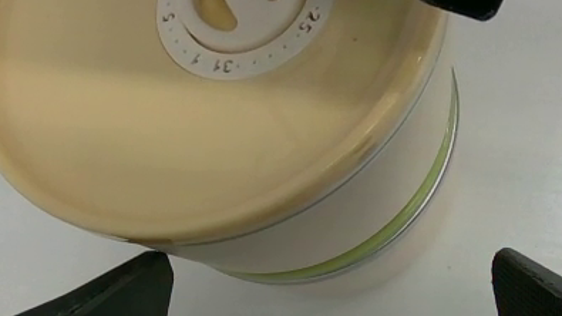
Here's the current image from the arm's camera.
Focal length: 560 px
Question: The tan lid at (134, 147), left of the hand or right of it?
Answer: left

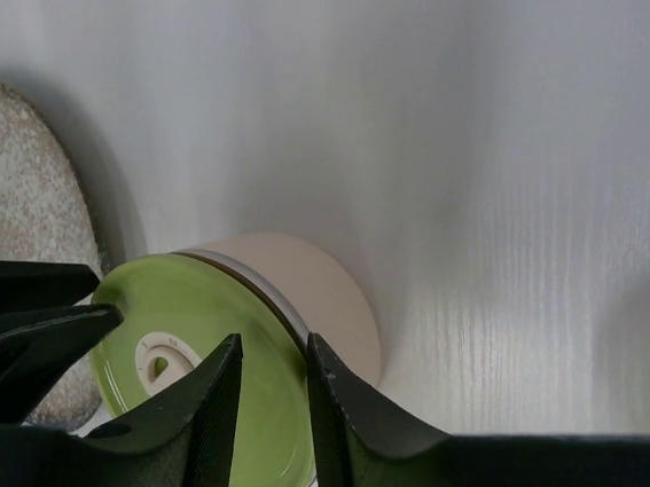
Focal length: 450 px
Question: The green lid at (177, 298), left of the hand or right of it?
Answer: left

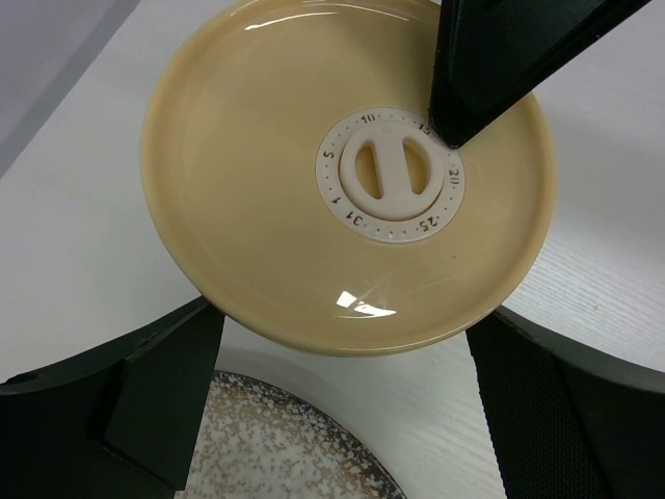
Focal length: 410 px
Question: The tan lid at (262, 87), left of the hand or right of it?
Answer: left

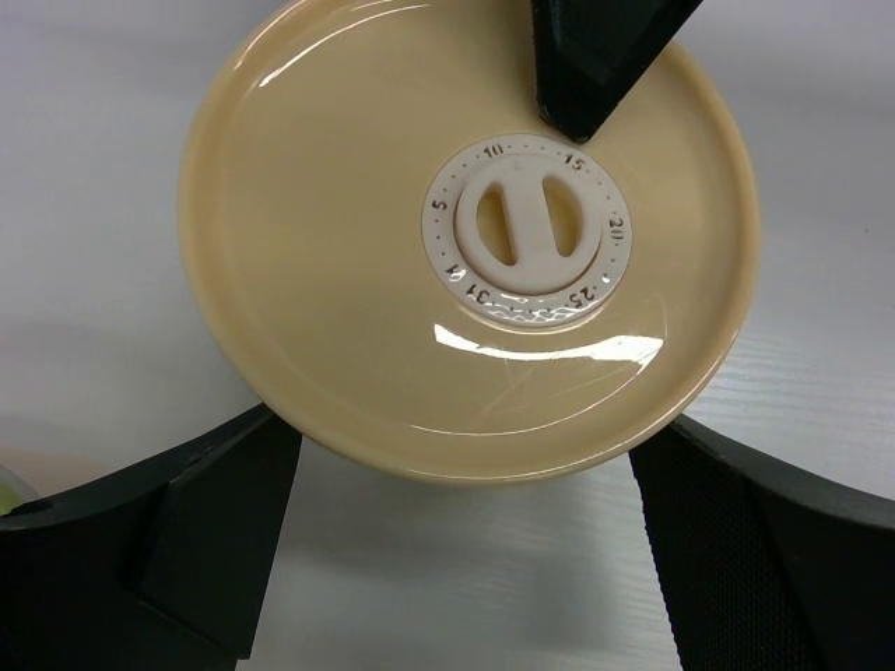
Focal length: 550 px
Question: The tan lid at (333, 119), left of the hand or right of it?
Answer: left

